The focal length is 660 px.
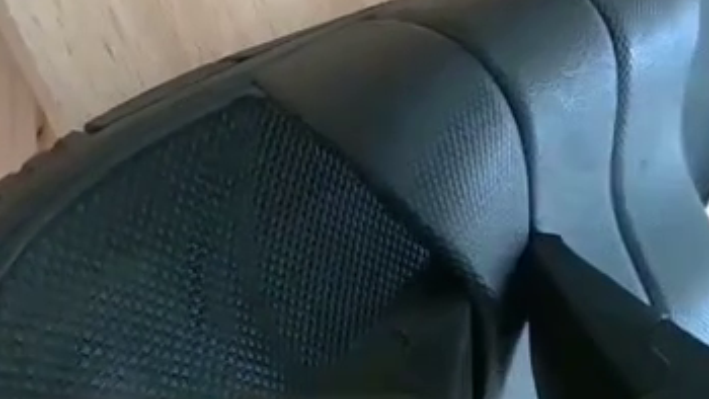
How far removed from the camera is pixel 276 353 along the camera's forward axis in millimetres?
101

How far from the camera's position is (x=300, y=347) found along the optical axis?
10.0 centimetres

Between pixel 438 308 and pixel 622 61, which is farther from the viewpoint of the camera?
pixel 622 61

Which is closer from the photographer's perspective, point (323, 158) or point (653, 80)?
point (323, 158)

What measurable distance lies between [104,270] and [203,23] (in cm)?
8.9

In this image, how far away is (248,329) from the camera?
0.327 ft

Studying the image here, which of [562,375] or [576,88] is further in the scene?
[576,88]

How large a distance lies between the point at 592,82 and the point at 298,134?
52 mm

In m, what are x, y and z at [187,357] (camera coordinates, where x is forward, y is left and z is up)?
(0.098, 0.023, -0.022)

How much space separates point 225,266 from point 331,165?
0.82 inches

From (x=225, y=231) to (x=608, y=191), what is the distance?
67 millimetres

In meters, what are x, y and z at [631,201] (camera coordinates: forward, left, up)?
(0.118, -0.052, -0.001)

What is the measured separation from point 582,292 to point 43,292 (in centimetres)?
6.9

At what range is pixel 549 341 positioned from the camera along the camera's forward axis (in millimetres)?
85

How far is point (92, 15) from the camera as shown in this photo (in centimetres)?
15.3

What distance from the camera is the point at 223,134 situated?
100mm

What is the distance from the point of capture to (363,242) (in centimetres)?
9.9

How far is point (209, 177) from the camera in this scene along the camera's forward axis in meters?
0.098

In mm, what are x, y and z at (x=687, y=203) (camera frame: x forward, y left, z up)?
(125, -67, -1)

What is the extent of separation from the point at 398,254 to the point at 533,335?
0.076ft

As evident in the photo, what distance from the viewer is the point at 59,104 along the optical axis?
0.501 ft
